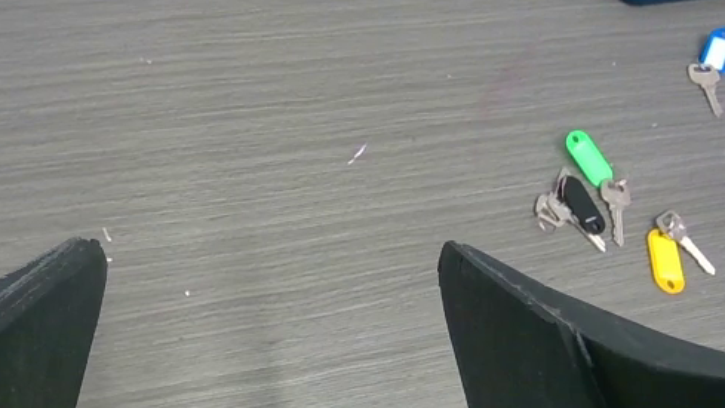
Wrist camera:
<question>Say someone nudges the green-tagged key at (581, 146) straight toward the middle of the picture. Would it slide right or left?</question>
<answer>left</answer>
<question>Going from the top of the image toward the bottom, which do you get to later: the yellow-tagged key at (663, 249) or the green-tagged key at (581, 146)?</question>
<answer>the yellow-tagged key</answer>
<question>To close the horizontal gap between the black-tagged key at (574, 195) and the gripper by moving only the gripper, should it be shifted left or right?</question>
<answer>right</answer>
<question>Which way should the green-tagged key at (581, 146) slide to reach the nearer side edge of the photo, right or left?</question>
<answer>right</answer>
